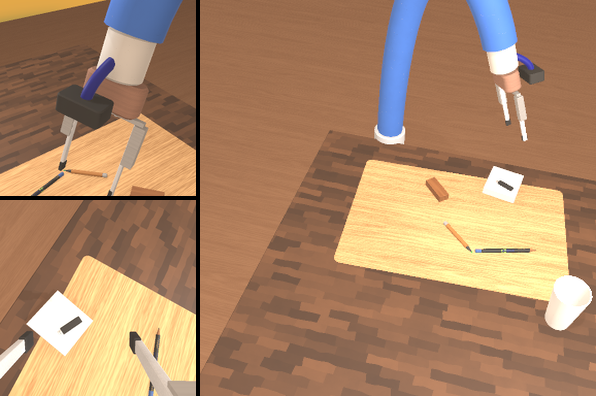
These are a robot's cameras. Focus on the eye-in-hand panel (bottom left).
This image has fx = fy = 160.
the pen at (156, 355) left-right relation to gripper: right
the plug at (70, 325) left-right relation to gripper: left
